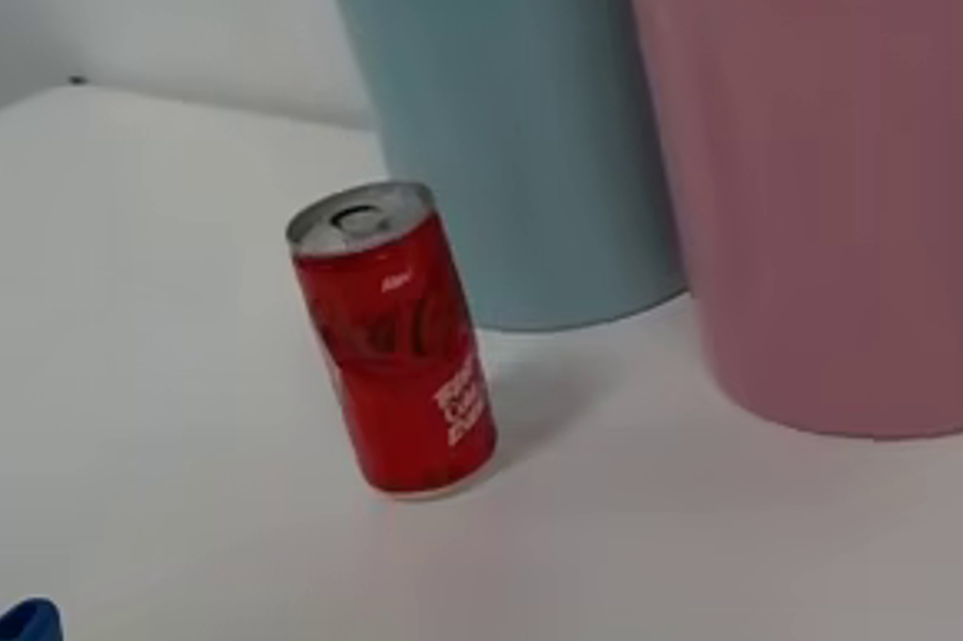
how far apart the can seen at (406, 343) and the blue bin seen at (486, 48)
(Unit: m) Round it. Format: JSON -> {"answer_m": 0.13}
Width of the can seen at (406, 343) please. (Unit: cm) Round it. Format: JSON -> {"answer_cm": 5}
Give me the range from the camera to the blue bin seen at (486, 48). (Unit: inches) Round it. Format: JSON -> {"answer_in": 20}
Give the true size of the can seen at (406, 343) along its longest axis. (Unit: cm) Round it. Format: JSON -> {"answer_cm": 11}
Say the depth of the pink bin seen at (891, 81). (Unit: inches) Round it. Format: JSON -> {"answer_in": 15}
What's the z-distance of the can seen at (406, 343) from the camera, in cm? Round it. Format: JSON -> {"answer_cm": 44}
